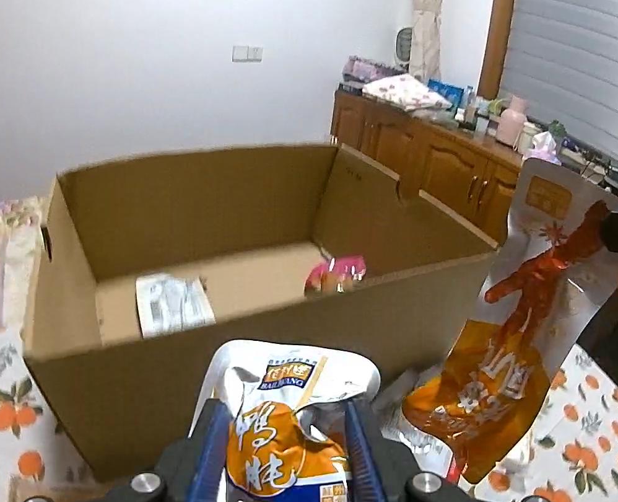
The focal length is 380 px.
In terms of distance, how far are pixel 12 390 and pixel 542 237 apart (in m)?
0.377

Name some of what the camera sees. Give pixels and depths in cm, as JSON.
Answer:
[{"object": "bedspread", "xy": [2, 434], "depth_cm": 18.9}, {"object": "box", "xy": [182, 390], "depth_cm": 17.3}]

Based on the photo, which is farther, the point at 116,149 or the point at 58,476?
the point at 116,149

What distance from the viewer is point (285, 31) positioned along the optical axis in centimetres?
189.1

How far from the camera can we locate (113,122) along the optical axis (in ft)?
5.579

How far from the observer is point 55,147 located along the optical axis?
158.2cm

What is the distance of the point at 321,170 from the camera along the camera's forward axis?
1.413 feet

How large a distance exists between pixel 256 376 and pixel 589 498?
310 millimetres

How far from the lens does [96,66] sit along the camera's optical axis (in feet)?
4.925

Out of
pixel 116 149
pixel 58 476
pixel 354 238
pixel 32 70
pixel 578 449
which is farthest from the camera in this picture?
pixel 116 149

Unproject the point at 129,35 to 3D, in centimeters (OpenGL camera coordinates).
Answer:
(-84.0, 109.6, -150.5)

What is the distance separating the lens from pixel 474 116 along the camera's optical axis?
1.723 meters

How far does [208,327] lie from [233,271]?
245mm

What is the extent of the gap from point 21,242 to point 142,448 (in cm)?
96.6

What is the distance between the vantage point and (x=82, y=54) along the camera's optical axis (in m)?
1.427

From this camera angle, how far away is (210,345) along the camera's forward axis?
0.538 ft

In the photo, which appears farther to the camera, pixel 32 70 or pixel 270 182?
pixel 32 70

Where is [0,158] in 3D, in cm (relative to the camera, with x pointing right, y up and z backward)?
(-153.0, 54.6, -142.7)
